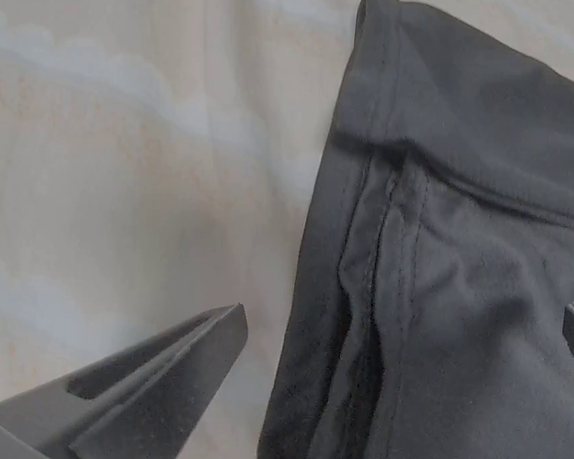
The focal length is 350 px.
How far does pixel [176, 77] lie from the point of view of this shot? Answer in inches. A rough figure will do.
5 in
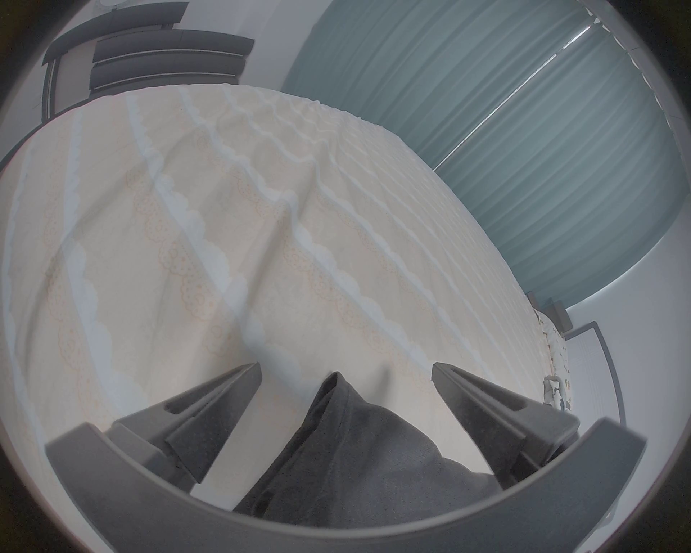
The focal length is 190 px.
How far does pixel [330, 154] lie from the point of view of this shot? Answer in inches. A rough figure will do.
10 in
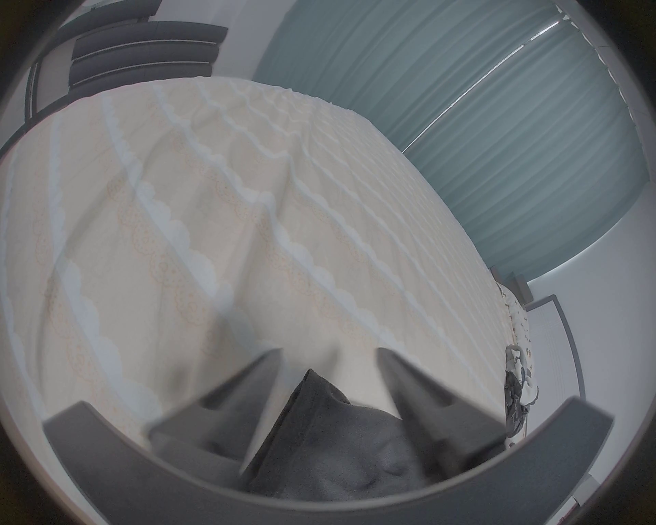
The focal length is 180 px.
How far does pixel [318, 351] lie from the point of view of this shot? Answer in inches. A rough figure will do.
5 in
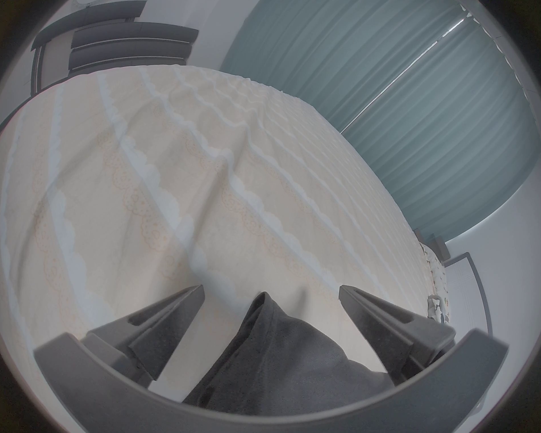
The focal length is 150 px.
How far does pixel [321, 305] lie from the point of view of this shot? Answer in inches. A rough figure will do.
5 in
